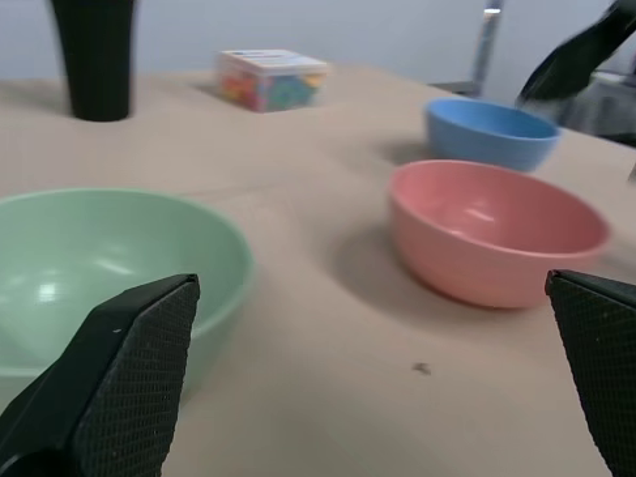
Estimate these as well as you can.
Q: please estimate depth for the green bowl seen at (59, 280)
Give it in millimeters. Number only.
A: 263
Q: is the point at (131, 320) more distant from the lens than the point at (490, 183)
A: No
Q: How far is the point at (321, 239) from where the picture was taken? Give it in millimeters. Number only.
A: 360
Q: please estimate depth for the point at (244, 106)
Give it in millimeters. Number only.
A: 642
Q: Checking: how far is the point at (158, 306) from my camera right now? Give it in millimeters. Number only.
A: 82
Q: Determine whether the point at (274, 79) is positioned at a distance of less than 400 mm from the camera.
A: No
